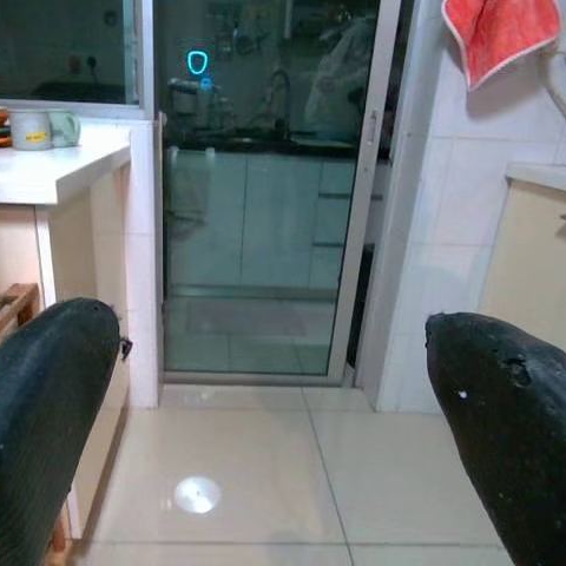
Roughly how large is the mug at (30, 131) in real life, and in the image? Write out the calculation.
True span: about 7.1 cm
Endpoints: (29, 110), (32, 148)
Apparent span = sqrt((32 - 29)^2 + (148 - 110)^2) = 38 px
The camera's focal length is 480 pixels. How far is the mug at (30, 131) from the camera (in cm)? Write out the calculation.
Distance from the camera = focal length * true span / apparent span = 480 * 7.1 / 38 = 89.7 cm
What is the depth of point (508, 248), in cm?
113.5
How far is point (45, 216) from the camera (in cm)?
68.9
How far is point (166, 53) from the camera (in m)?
1.132
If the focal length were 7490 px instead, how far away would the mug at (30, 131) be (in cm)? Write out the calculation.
Distance from the camera = focal length * true span / apparent span = 7490 * 7.1 / 38 = 1399.4 cm
